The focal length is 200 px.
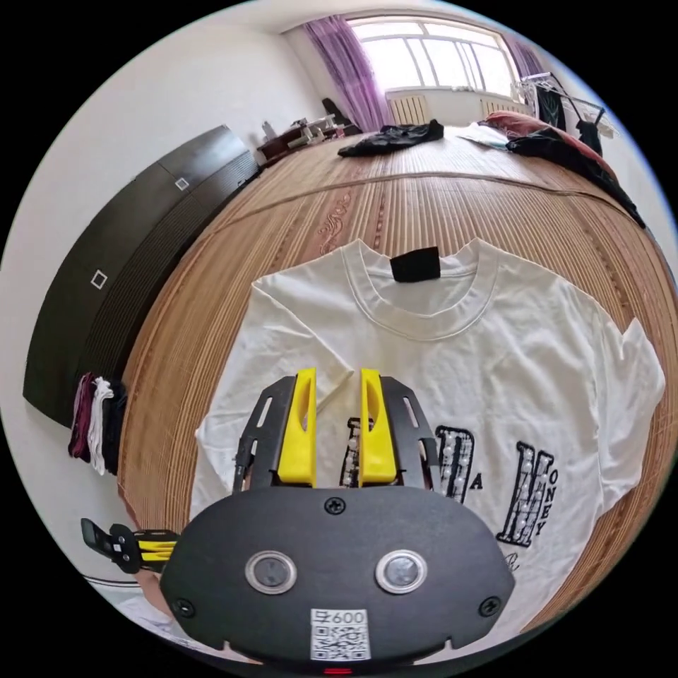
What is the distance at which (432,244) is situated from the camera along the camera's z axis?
0.305 m

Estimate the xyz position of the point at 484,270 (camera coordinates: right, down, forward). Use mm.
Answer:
(232, -120, 253)

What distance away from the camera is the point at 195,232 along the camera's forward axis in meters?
1.108

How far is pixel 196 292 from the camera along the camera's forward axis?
555 millimetres

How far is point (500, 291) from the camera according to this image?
0.760ft

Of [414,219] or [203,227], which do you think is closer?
[414,219]

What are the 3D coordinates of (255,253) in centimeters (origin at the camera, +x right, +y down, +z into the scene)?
(-23.6, -26.2, 49.9)

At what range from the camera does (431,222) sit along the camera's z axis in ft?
1.080

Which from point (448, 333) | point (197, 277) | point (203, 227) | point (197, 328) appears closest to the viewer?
point (448, 333)

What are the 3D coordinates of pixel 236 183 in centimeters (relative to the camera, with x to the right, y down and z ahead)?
(-92.0, -144.8, 128.5)

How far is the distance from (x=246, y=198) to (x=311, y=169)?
18.08 inches

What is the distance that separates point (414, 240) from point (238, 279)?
0.430 metres

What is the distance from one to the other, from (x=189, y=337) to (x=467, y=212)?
0.740 m

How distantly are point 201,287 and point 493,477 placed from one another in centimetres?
81.5

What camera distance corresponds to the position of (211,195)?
1123 millimetres

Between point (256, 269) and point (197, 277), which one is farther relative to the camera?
point (197, 277)

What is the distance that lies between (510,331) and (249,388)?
395 mm

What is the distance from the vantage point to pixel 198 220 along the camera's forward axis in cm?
110.2

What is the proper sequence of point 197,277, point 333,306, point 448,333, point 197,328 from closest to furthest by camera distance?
point 448,333, point 333,306, point 197,328, point 197,277

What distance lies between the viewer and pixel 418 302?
0.886ft

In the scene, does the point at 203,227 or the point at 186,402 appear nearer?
the point at 186,402

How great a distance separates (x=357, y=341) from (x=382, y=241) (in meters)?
0.213

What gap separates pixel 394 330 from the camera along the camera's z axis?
0.869ft
